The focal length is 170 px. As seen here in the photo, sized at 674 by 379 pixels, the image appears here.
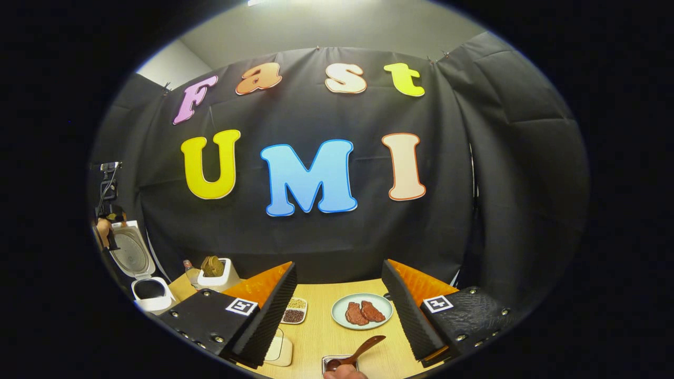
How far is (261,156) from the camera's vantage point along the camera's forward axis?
0.61m

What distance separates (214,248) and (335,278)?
1.940 feet

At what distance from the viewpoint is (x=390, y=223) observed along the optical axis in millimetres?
647

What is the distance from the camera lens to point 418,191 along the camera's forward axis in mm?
649

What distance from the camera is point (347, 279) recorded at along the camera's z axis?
655 mm

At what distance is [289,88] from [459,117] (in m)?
0.87

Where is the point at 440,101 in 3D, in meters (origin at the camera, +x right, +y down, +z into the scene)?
(0.543, -0.548, 0.635)

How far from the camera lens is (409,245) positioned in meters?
0.66

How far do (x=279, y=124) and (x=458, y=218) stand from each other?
3.066 ft

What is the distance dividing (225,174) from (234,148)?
12.9 centimetres

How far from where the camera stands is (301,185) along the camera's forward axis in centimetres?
62.6

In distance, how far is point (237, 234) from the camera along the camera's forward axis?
24.06 inches

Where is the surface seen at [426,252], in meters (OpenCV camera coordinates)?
(0.416, 0.320, 0.664)

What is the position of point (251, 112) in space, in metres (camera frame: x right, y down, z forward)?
(-0.380, -0.400, 0.586)

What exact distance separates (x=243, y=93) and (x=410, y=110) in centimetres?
80.1

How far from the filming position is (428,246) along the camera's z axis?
66.1cm

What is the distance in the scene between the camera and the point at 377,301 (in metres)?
0.47

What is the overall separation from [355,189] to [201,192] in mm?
675
